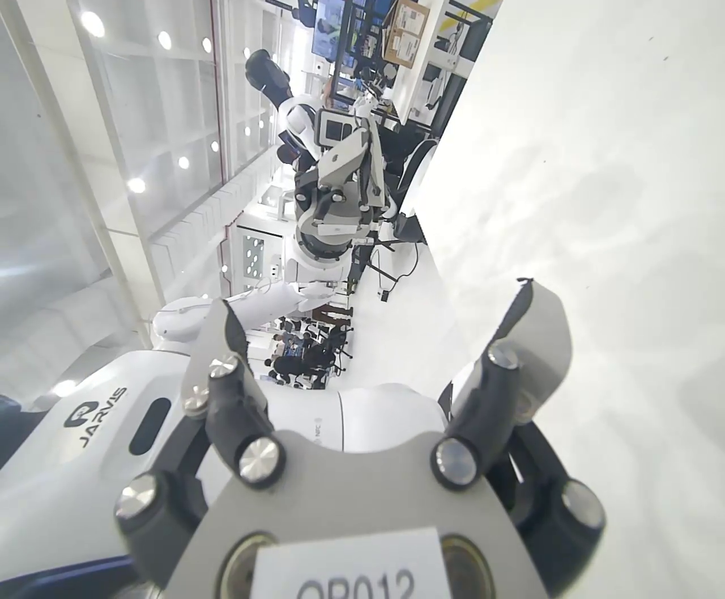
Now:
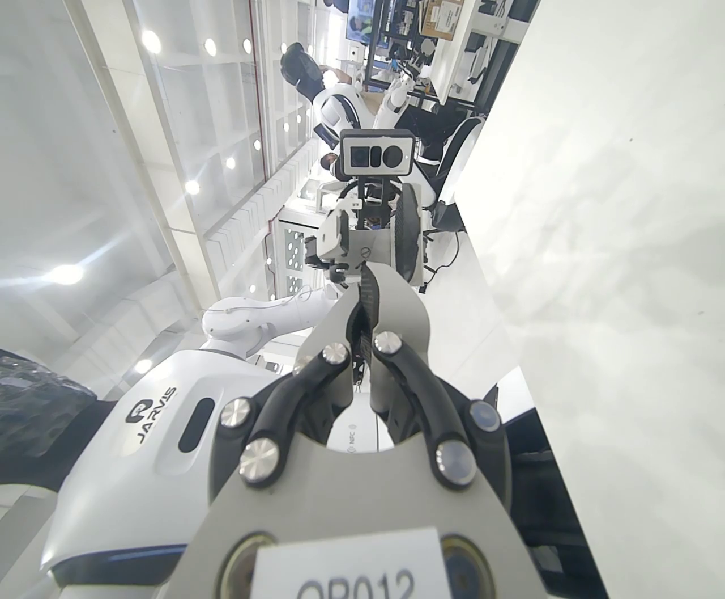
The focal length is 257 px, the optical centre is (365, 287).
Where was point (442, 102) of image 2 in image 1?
[402, 122]
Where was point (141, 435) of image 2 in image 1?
[85, 439]
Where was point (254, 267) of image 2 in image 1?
[207, 274]
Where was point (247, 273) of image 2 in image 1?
[199, 281]
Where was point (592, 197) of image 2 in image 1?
[525, 201]
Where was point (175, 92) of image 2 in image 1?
[121, 82]
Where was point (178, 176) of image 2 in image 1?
[119, 172]
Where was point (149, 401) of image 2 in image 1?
[94, 403]
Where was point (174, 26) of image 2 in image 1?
[124, 14]
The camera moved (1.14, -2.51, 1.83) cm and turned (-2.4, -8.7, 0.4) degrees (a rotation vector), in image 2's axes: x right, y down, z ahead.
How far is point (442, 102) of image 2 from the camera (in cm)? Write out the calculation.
In image 1: (402, 122)
Lens distortion: small
Corrected for the turn = (402, 122) rotated by (2.4, 8.7, -0.4) degrees = (443, 100)
Disparity in y = 100 − 102 = -2 px, too small to triangulate
Estimated depth ≈ 125.2 cm
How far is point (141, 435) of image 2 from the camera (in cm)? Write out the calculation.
In image 1: (85, 439)
Lens distortion: too large to triangulate
Estimated depth ≈ 31.9 cm
